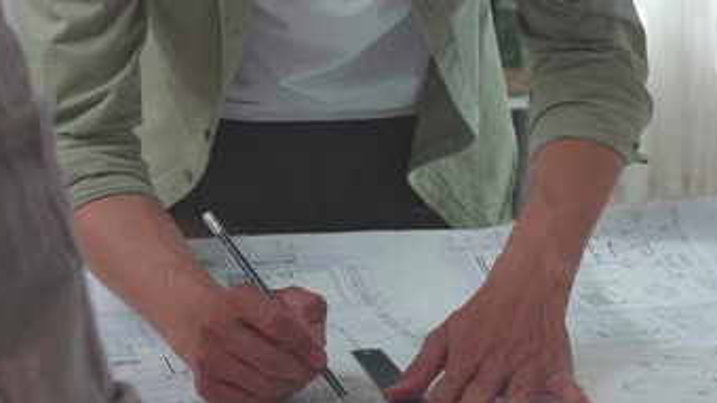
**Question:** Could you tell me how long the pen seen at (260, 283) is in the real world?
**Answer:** around 0.17m

